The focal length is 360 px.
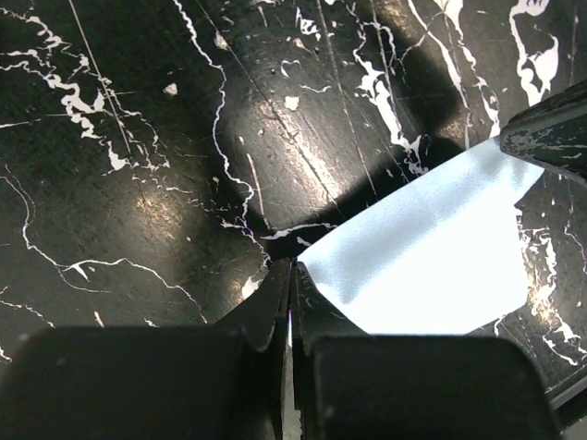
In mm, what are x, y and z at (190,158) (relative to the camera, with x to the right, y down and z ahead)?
(-44, -26, 153)

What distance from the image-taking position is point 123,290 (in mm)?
165

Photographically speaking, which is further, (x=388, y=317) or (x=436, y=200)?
(x=388, y=317)

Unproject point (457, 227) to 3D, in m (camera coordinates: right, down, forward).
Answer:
(0.078, 0.004, 0.171)

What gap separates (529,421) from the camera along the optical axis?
0.095 feet

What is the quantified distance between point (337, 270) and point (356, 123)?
0.219 ft

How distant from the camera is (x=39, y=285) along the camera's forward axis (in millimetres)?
157

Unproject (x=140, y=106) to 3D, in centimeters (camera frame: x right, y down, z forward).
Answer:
(-6.1, -4.5, 14.4)

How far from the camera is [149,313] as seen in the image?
0.17m

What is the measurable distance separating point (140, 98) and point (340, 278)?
0.11 m

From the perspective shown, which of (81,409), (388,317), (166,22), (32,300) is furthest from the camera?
(388,317)

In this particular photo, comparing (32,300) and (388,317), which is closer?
(32,300)

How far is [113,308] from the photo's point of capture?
0.17 meters

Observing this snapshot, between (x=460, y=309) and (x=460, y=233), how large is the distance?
5.4 cm

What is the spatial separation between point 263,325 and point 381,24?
0.14 metres

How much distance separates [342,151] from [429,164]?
0.04 m

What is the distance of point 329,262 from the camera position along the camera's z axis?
0.16 meters

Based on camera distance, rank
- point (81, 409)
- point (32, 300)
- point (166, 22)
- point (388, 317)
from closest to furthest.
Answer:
point (81, 409) → point (166, 22) → point (32, 300) → point (388, 317)

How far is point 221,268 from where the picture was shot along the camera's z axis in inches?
6.74

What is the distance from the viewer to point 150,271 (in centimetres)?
16.5

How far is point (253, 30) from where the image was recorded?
0.14 metres

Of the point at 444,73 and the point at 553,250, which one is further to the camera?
the point at 553,250

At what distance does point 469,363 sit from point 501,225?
7.27 inches
